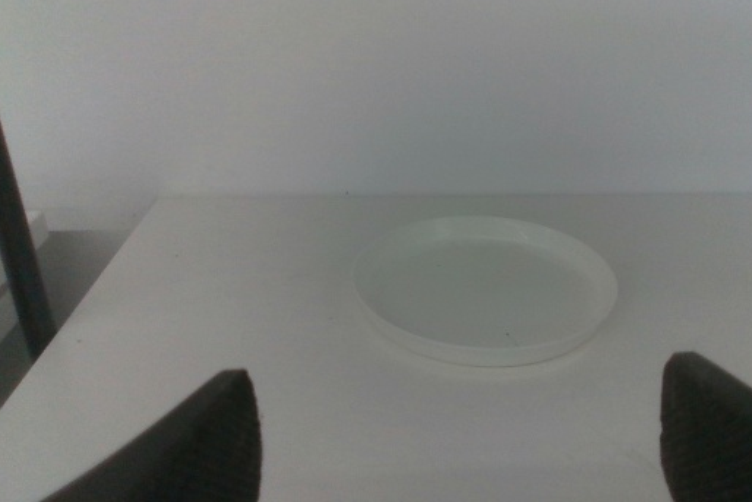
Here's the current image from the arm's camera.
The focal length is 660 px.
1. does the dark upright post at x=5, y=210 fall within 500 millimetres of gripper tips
Yes.
